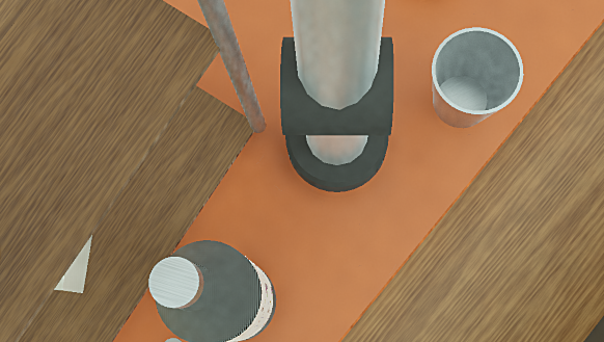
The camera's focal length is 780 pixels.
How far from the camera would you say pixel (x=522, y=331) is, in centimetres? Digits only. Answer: 134.8
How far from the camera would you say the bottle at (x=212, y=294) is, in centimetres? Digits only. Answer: 51.2
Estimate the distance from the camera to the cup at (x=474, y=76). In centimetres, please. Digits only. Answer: 78.1
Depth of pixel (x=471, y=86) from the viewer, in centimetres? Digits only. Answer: 78.5
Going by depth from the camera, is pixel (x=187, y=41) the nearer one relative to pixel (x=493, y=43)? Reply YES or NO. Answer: YES
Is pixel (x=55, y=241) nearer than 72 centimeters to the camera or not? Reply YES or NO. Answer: YES
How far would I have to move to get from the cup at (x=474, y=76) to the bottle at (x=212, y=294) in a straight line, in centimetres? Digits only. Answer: 39.6
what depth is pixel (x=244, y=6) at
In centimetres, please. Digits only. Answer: 81.8
